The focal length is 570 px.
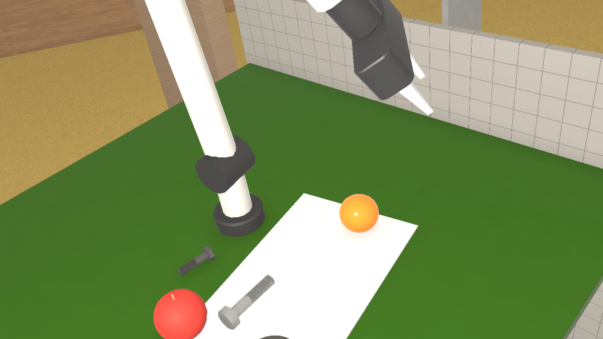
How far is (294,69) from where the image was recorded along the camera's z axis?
160.5 cm

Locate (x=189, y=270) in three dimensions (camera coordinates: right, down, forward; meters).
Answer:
(-0.203, 0.183, 1.033)

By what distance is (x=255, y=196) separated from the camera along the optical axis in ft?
3.740

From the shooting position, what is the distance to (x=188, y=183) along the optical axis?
1272mm

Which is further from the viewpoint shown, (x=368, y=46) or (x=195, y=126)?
(x=195, y=126)

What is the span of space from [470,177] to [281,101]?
1.880 feet

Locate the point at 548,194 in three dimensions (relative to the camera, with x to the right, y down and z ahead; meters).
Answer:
(0.467, 0.046, 1.075)

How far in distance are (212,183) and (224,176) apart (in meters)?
0.047

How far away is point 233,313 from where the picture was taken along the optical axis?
90.3 centimetres

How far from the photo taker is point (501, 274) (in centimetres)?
93.7

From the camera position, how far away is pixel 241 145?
104.6cm

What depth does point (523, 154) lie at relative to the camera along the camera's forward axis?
3.881 ft

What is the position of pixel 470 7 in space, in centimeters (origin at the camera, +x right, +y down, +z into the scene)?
(76.0, -72.7, 255.6)

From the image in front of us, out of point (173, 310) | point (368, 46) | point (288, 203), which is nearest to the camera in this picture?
point (368, 46)

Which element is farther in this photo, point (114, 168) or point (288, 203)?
point (114, 168)

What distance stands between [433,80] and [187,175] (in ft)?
1.962

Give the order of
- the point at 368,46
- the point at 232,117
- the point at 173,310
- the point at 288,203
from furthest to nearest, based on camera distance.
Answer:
the point at 232,117 → the point at 288,203 → the point at 173,310 → the point at 368,46

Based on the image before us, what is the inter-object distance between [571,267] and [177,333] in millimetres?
639

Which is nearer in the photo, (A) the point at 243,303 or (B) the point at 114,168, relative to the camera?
(A) the point at 243,303

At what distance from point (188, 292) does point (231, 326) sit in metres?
0.087

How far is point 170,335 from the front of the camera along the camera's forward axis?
87.5cm

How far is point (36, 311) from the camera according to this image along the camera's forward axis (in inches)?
40.12

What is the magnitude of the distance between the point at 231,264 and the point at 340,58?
65.6 cm
